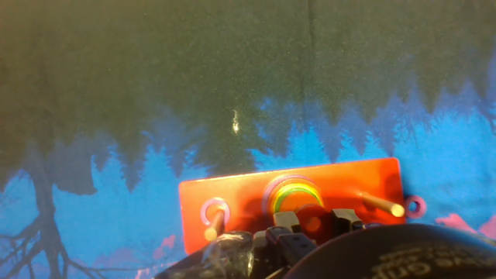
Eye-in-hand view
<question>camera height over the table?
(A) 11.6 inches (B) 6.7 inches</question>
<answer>A</answer>
